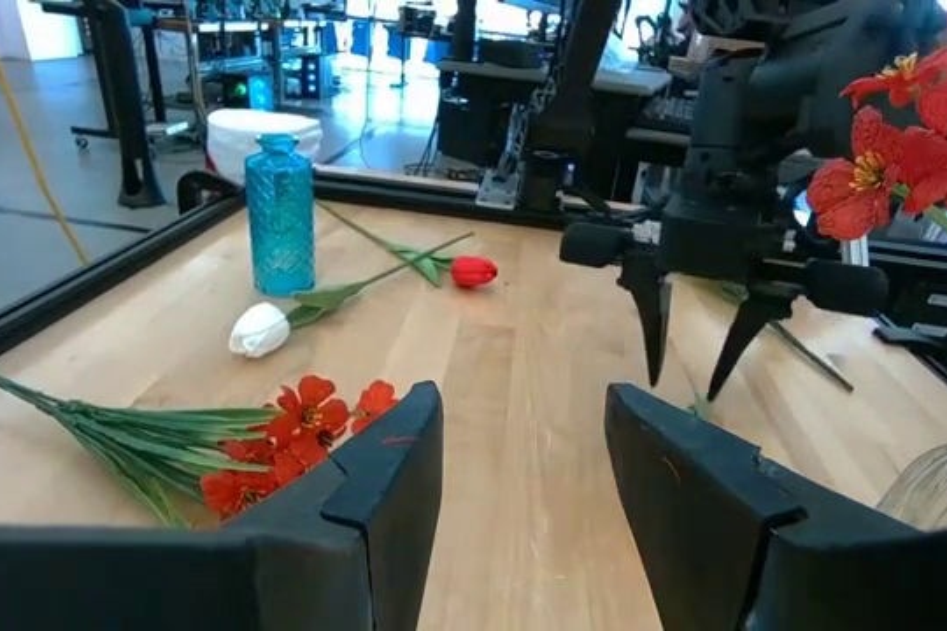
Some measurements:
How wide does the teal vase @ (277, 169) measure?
0.053 m
